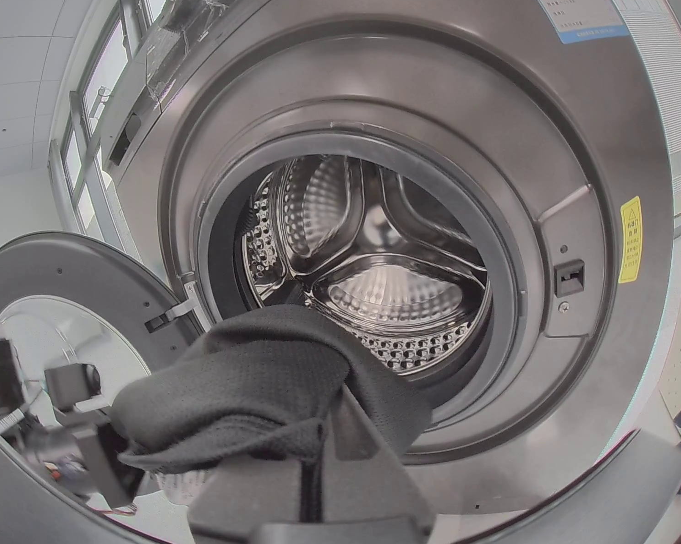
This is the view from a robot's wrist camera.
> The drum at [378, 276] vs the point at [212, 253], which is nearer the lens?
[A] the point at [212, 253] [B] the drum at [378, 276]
[A] the point at [212, 253]
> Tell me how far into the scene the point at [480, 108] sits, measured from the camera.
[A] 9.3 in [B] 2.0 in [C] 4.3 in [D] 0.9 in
[C] 4.3 in
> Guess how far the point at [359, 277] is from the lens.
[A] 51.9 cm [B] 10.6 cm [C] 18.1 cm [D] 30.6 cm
[A] 51.9 cm
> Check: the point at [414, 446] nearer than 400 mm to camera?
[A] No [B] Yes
[B] Yes
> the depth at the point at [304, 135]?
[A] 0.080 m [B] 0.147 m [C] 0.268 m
[B] 0.147 m
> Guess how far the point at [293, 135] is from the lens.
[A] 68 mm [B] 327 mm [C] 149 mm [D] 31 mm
[C] 149 mm
